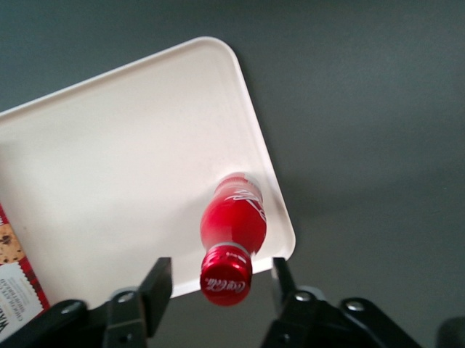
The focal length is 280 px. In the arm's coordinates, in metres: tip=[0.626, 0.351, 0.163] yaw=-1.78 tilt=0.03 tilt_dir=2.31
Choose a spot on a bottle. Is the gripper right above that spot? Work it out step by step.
Bottle: pixel (234, 222)
Spot straight below the gripper: (218, 270)
Gap right in the image: about 0.009 m
Gap up in the image: about 0.016 m
Image right, in the arm's axes = (cos(yaw), sin(yaw)) = (cos(-1.78), sin(-1.78)) = (-0.208, -0.978)
Image up, in the arm's axes = (-sin(yaw), cos(yaw)) = (0.978, -0.208)
Move = gap right * image right + gap up * image up = 0.009 * (-0.208, -0.978) + 0.016 * (0.978, -0.208) = (0.014, -0.012) m
Target = tip + move = (0.626, 0.351) + (0.014, -0.012) = (0.640, 0.339) m
Distance to move = sqrt(0.014^2 + (-0.012)^2) = 0.018 m
Lined up (within 0.02 m)? 0.018 < 0.02, so yes
